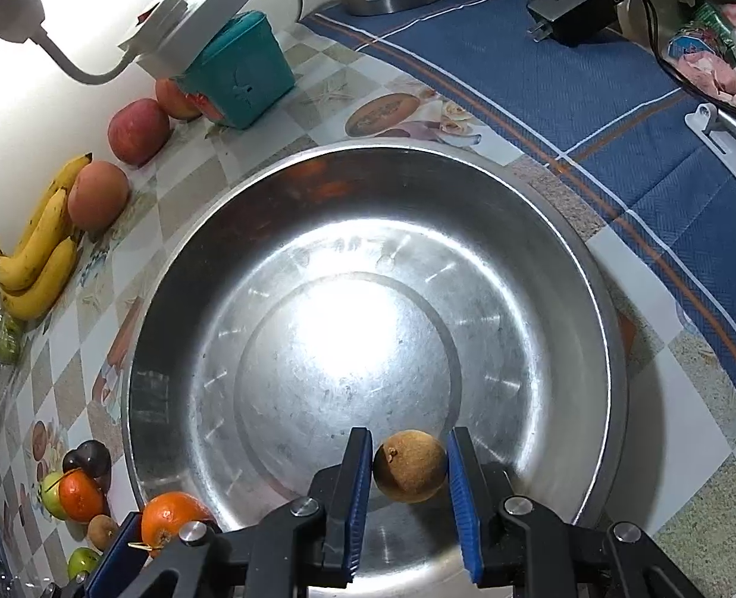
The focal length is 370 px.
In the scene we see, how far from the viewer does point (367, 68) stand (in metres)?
0.26

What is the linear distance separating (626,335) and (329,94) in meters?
0.26

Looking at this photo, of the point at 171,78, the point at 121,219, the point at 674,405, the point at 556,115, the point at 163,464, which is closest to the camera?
the point at 674,405

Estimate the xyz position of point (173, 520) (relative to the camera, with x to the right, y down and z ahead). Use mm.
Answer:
(-81, 84, 111)

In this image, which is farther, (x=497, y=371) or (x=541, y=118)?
(x=541, y=118)

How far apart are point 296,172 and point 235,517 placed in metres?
0.18

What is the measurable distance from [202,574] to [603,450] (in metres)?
0.11

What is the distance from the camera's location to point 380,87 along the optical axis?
24.0cm

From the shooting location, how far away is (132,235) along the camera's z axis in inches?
10.75

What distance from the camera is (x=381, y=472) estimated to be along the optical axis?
0.11 metres

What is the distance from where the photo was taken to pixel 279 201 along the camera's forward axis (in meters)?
0.19

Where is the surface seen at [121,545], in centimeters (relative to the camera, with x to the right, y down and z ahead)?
(-10.9, 9.7, 10.1)

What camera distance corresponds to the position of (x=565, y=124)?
18.0cm

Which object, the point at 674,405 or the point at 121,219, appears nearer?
the point at 674,405

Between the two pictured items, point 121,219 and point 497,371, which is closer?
point 497,371

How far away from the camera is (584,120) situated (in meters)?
0.18

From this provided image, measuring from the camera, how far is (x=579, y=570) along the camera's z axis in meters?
0.05

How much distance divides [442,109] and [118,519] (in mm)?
351

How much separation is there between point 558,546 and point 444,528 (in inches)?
3.18

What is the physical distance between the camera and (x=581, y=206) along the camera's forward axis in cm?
15.7

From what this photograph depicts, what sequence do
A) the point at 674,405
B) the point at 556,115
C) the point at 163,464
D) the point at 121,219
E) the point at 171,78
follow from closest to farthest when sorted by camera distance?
the point at 674,405
the point at 163,464
the point at 556,115
the point at 171,78
the point at 121,219

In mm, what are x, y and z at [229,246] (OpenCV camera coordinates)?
(-78, -31, 196)

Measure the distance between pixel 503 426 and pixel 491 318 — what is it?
46 mm
